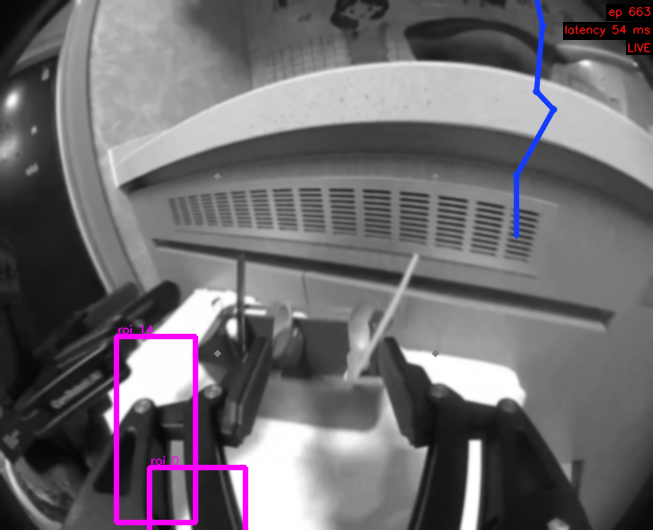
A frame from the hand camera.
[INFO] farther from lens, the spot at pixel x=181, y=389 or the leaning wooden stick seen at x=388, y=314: spot at pixel x=181, y=389
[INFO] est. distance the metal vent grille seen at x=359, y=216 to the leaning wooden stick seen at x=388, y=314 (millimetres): 106
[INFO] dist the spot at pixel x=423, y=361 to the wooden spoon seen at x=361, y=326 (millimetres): 132
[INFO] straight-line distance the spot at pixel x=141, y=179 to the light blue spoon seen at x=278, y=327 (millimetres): 471
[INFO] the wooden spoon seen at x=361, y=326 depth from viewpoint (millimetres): 234
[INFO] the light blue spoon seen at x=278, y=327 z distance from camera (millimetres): 253
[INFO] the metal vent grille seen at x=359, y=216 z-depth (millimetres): 258
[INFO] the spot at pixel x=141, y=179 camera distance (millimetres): 413
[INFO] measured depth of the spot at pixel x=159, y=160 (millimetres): 314
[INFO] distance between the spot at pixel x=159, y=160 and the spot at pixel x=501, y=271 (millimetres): 499
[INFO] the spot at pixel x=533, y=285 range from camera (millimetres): 200
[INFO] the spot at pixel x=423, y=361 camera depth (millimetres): 300
